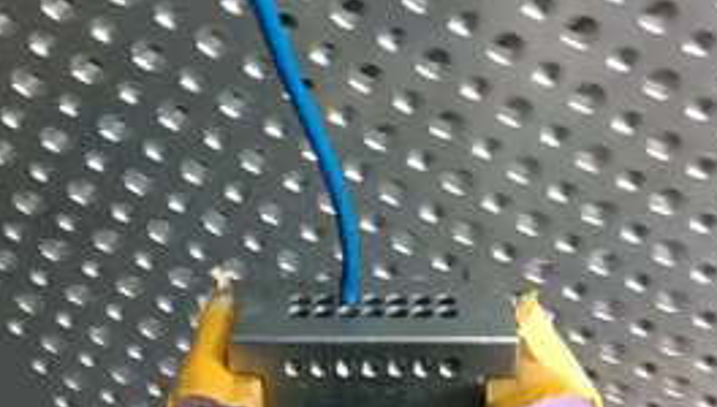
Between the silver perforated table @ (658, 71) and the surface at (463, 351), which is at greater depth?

the silver perforated table @ (658, 71)

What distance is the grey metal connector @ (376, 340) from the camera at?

116 millimetres

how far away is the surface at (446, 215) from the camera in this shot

260 millimetres

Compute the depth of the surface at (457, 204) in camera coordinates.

257 millimetres

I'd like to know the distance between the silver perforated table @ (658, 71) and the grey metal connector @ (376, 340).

150 millimetres

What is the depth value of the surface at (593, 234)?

259 millimetres

